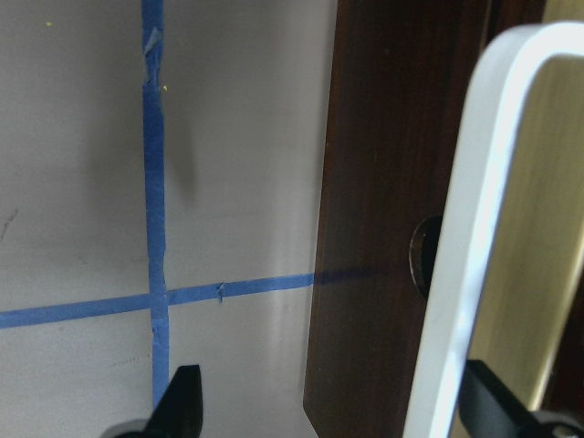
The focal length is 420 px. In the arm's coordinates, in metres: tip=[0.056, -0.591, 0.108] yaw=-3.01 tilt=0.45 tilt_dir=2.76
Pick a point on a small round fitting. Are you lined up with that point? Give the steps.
Small round fitting: pixel (421, 267)
Where the gripper would land: (239, 256)
Error right in the picture: about 0.053 m
Error up in the picture: about 0.026 m (measured in the arm's xy plane; from this camera angle, the point appears below the landing spot)
Picture right, in the arm's axes = (cos(yaw), sin(yaw)) = (cos(-3.01), sin(-3.01)) = (-0.991, -0.131)
Picture up, in the arm's axes = (-sin(yaw), cos(yaw)) = (0.131, -0.991)
Move = error right * picture right + error up * picture up = 0.053 * (-0.991, -0.131) + 0.026 * (0.131, -0.991) = (-0.049, -0.033) m
Goal = tip + move = (0.056, -0.591) + (-0.049, -0.033) = (0.007, -0.624) m
Distance to move = sqrt((-0.049)^2 + (-0.033)^2) = 0.059 m
Lined up (within 0.02 m)? 0.059 >= 0.02, so no
